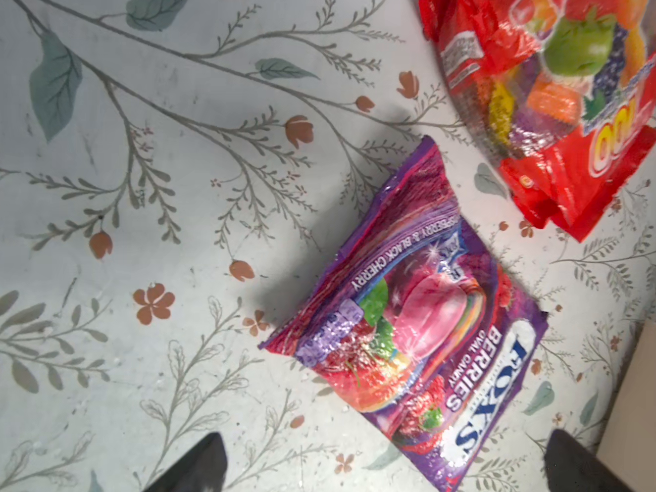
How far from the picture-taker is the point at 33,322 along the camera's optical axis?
0.16 meters

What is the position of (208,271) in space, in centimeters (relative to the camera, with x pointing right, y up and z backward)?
(-5.6, -1.2, -17.4)

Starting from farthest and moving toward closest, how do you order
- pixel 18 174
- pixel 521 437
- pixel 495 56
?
pixel 521 437
pixel 495 56
pixel 18 174

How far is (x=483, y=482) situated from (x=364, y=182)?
0.21 meters

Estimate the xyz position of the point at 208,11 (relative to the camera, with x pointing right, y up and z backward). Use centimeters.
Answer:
(-5.4, 10.4, -17.5)

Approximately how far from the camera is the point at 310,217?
7.38 inches

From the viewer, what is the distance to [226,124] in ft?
0.58

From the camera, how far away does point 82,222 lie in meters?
0.16

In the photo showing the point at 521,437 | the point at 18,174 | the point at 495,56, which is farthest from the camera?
the point at 521,437

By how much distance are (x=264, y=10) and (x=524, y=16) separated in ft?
0.46

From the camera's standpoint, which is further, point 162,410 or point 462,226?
point 462,226

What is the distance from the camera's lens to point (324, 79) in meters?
0.19

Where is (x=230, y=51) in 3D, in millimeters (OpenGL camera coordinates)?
(-45, 88, -177)

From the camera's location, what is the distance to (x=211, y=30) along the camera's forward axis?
175mm

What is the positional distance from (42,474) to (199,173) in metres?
0.13

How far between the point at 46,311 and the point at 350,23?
195mm

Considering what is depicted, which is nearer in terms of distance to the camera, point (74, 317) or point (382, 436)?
point (74, 317)

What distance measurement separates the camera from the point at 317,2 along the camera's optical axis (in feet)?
0.62

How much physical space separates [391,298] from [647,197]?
288mm

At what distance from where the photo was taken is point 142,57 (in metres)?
0.17

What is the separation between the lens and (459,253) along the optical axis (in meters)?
0.19

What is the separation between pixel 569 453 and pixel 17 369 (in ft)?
0.66
